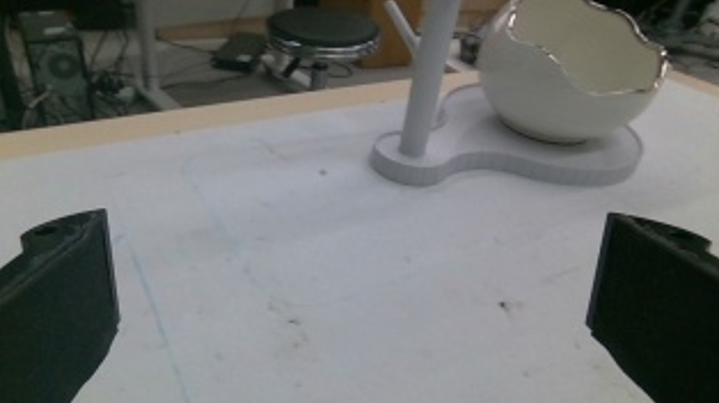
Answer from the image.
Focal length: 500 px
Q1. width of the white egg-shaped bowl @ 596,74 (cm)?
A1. I'd say 12.7 cm.

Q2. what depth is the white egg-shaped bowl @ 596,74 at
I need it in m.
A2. That's 0.421 m.

